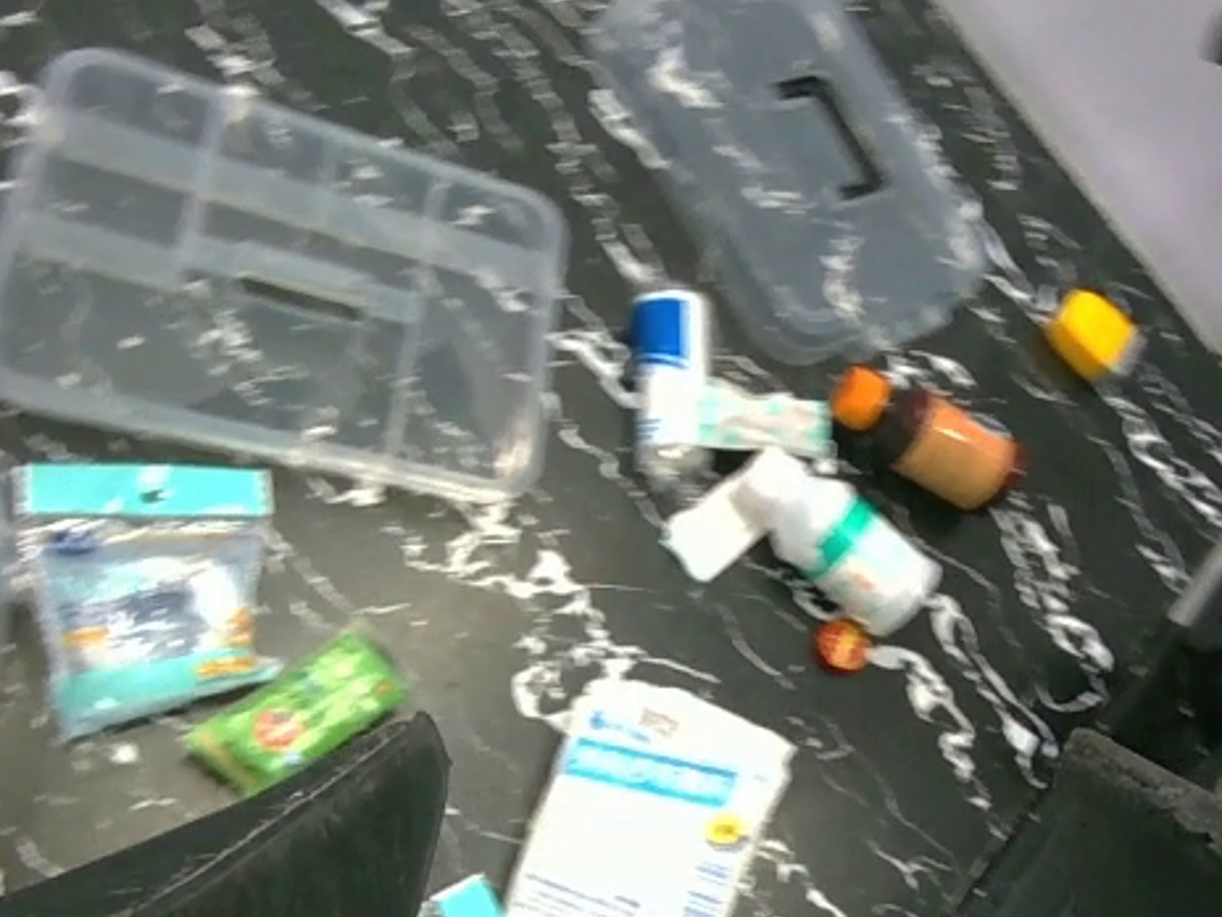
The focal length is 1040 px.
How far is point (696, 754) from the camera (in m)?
0.433
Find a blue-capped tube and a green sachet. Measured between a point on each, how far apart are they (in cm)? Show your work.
Blue-capped tube: pixel (672, 317), depth ~ 48.2 cm
Green sachet: pixel (333, 694), depth ~ 37.3 cm
Gap across the image ~ 20.3 cm
Depth gap = 48.2 - 37.3 = 10.9 cm
Straight-line distance = sqrt(gap across the image**2 + depth gap**2) = sqrt(20.3**2 + 10.9**2) = 23.0 cm
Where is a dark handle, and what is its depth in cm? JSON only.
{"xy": [801, 88], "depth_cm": 59.0}
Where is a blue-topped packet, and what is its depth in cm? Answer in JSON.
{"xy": [138, 554], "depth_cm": 36.9}
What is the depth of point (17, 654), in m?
0.354
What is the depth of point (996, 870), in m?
0.511
